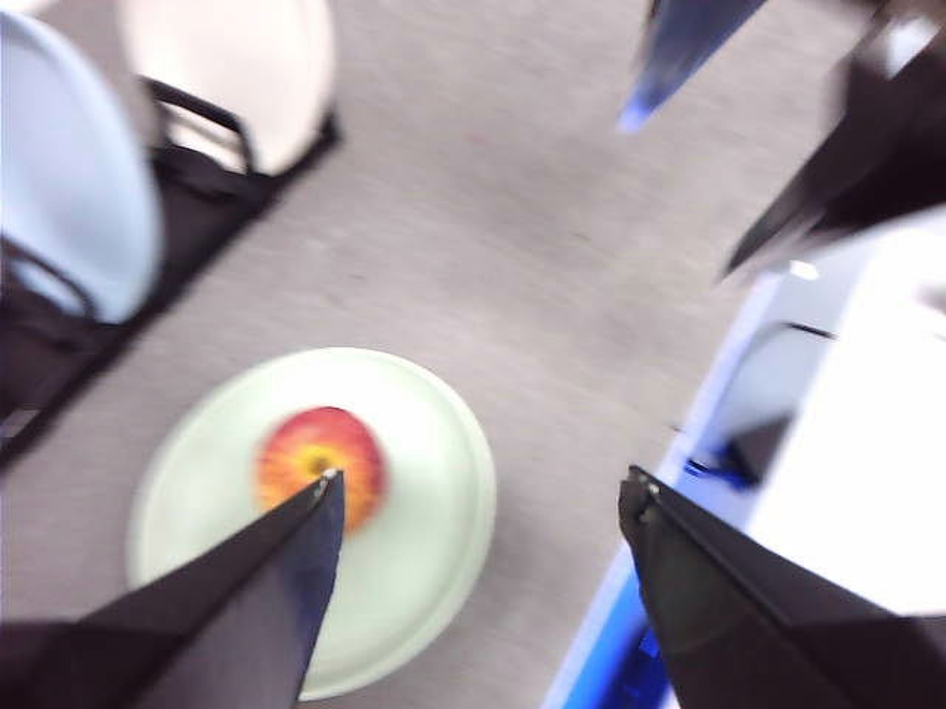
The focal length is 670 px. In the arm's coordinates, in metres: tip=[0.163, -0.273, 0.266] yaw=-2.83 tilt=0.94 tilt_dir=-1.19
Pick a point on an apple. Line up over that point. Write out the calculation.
Apple: at (320, 439)
Spot straight below the gripper: (535, 680)
Gap right in the image: about -0.112 m
Gap up in the image: about 0.115 m
Image right, in the arm's axes = (cos(yaw), sin(yaw)) = (cos(-2.83), sin(-2.83)) = (-0.952, -0.307)
Image up, in the arm's axes = (-sin(yaw), cos(yaw)) = (0.307, -0.952)
Move = gap right * image right + gap up * image up = -0.112 * (-0.952, -0.307) + 0.115 * (0.307, -0.952) = (0.142, -0.075) m
Goal = tip + move = (0.163, -0.273) + (0.142, -0.075) = (0.305, -0.348) m
Length of the move = sqrt(0.142^2 + (-0.075)^2) = 0.161 m
Lined up before moving (within 0.02 m)? 0.161 >= 0.02, so no
